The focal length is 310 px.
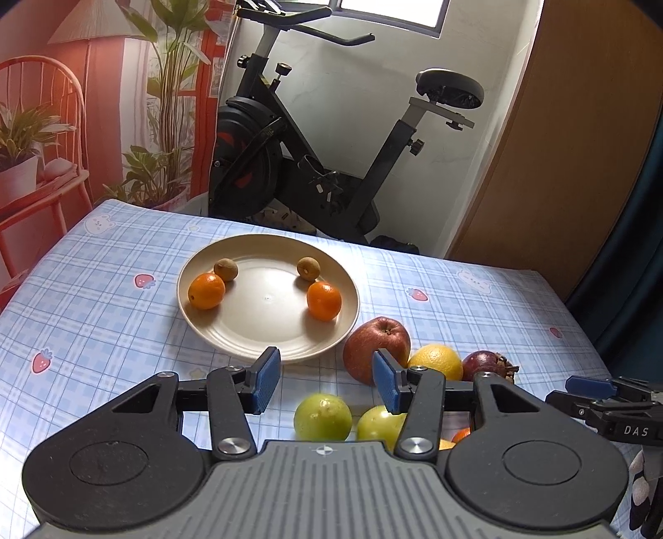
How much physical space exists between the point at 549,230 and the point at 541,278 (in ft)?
0.351

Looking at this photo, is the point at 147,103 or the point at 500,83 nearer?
the point at 147,103

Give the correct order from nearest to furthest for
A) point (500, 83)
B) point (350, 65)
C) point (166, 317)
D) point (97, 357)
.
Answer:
1. point (97, 357)
2. point (166, 317)
3. point (500, 83)
4. point (350, 65)

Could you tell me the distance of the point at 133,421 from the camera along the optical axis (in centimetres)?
5.9

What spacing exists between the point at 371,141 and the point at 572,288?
3.090ft

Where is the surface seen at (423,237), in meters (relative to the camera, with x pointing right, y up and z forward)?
(0.428, 0.180, 1.297)

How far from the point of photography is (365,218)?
1.077 meters

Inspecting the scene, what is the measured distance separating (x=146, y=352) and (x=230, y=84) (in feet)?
4.100

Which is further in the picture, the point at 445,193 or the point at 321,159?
the point at 321,159

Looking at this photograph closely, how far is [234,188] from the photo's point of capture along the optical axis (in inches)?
46.24

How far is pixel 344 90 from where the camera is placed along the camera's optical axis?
109.2 centimetres

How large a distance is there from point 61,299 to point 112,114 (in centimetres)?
60.8

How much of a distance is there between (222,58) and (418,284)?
955 mm

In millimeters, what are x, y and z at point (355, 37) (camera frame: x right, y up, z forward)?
(117, 949, 937)

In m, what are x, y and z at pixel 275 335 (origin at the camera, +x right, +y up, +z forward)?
(-0.050, -0.056, 0.303)

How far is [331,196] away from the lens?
40.63 inches

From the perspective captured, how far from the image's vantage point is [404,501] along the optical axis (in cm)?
4.2

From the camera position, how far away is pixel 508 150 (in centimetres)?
48.1

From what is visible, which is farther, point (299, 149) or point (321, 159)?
point (321, 159)

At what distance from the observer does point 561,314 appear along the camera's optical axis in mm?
458

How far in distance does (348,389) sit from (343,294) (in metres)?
0.118

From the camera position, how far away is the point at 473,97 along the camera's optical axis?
0.666 meters

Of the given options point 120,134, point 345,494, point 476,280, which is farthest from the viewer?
point 120,134
